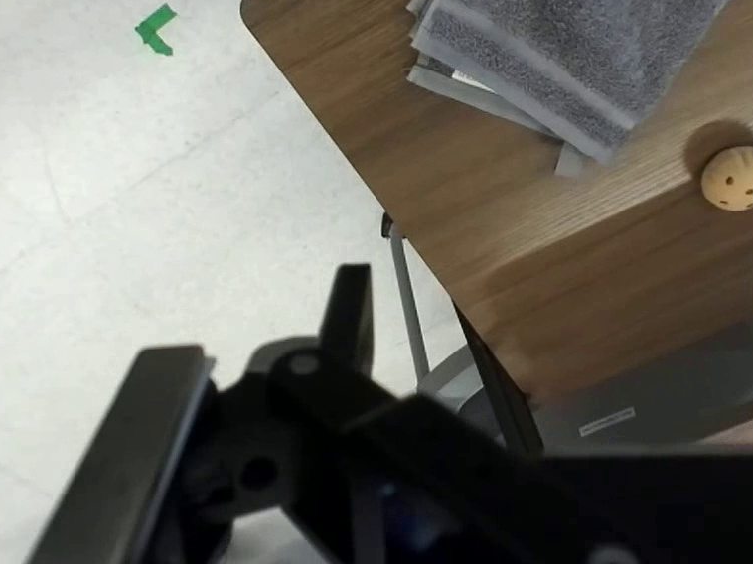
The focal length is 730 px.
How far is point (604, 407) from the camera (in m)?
0.699
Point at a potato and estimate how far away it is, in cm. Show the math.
Location: (742, 178)
Edges: (737, 146), (743, 211)
Size in pixels = √((743 − 737)² + (211 − 146)²) = 65 px
Physical size ≈ 5.0 cm
Depth = focal length × physical size ÷ size in pixels = 730 × 5.0 ÷ 65 = 56.2 cm
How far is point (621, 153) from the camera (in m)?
0.541
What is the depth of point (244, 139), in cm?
135.8
